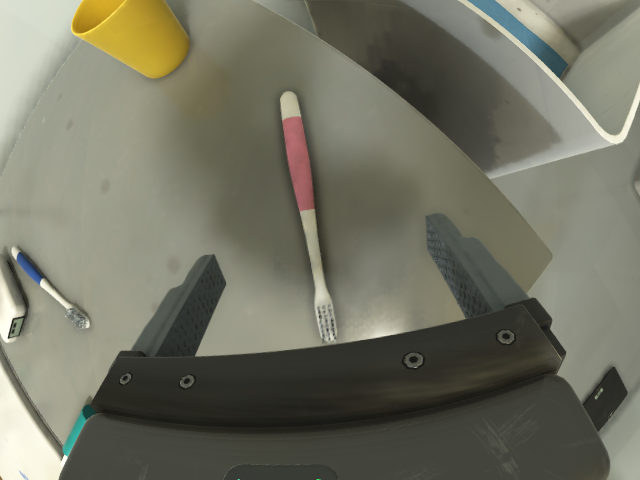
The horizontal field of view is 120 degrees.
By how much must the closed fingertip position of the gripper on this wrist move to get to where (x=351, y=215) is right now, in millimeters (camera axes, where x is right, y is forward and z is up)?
(22, 61, 23)

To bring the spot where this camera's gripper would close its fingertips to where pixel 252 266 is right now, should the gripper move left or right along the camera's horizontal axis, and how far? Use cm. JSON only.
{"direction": "left", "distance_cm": 5.0}

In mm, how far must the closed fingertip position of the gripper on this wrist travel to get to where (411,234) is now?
87

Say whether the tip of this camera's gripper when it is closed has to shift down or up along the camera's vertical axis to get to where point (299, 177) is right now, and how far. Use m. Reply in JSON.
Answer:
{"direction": "up", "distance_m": 0.049}

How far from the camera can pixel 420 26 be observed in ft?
0.896

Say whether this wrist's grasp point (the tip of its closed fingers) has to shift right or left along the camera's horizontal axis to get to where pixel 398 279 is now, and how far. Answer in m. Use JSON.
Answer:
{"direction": "right", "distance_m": 0.056}

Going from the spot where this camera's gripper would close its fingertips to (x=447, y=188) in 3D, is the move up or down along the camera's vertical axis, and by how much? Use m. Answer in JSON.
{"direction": "up", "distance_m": 0.044}

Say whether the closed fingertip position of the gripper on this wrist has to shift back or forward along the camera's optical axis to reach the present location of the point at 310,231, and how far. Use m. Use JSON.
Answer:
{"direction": "forward", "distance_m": 0.057}

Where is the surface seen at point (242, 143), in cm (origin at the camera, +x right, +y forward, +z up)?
(-6.0, 22.4, 7.5)

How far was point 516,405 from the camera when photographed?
3.9cm

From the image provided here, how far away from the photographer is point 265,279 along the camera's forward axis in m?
0.220

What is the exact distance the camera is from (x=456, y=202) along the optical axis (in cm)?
20.6

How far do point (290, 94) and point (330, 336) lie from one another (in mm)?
182

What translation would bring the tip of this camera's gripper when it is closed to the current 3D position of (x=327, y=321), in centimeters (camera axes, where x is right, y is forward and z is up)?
(0.5, 5.8, -5.2)

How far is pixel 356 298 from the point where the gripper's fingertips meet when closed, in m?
0.075

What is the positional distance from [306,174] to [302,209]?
0.081 feet

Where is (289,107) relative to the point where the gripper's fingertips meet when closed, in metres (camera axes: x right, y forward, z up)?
(-0.023, 0.058, 0.104)

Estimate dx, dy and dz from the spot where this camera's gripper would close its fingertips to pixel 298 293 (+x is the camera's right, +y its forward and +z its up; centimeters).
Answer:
(-1.5, 6.5, -3.3)

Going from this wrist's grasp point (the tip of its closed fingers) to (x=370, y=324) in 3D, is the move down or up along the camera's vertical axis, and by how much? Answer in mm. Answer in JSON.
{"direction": "down", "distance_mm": 55}
